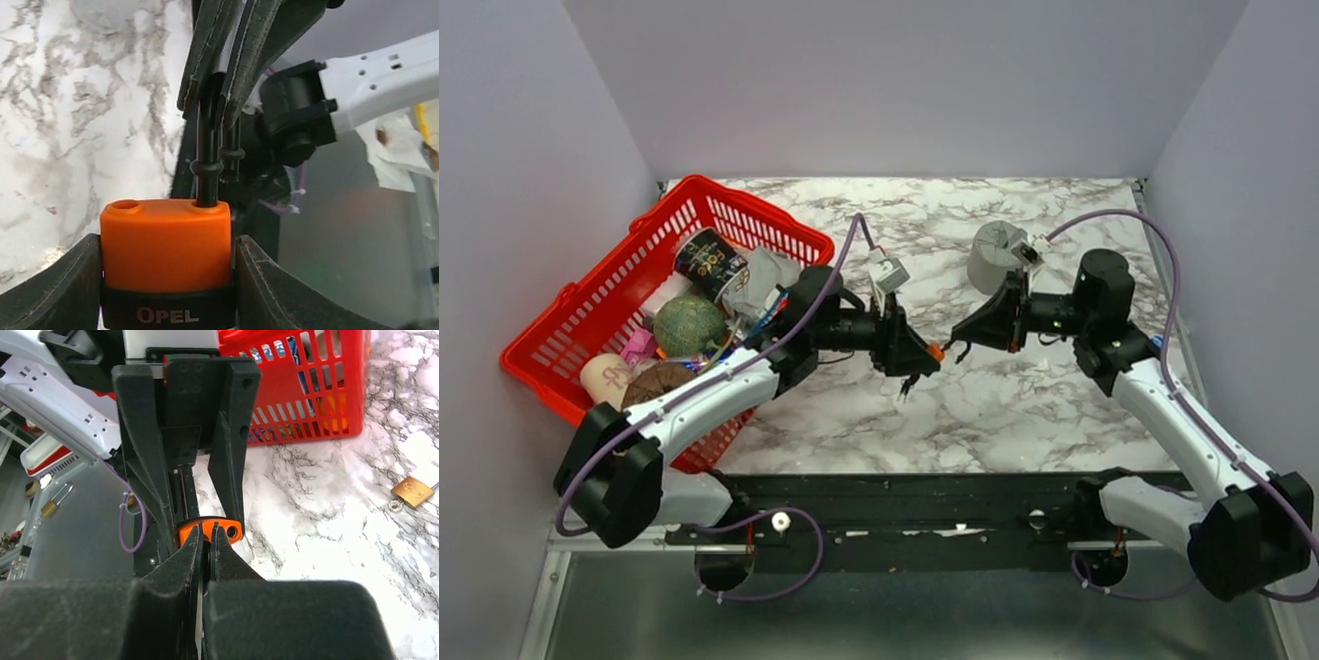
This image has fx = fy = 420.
What distance separates the orange padlock @ (164, 247) from the camera in centimeters? Round it. Don't use digits. Thirteen centimetres.
The point at (67, 60) to the orange padlock @ (164, 247), how far in centimeters? Round it. Don't use digits. Thirty-six centimetres.
From this vantage point, how far off is the point at (352, 60) in centimeters? Round it. Don't use digits. Forty-two centimetres.
Report the depth value at the point at (9, 260). Use centimeters. Round it. Don't use digits. Thirty-one centimetres.
Need depth of the point at (318, 179) from the camera. Use centimeters. Round it. Don't use digits. Sixty-four centimetres.
Measure how far the point at (352, 60) and the point at (9, 260) are from each other. Use centimeters. Round it. Don't use digits. Thirty-six centimetres.
How much larger is the depth of the point at (67, 60) than that of the point at (25, 325) in centimeters? Round it. Don't use digits. Thirty-six centimetres.
So how far away from us is the point at (396, 94) in this picture in centimeters? Round it. Don't use digits. Forty centimetres.
